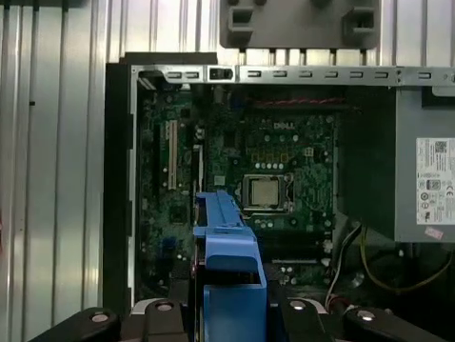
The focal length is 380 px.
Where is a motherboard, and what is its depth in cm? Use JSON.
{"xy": [239, 179], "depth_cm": 48.1}
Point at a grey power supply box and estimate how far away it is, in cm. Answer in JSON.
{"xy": [440, 160], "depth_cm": 33.4}
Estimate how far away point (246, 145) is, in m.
0.481
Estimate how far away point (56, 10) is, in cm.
50.4
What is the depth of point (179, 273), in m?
0.142
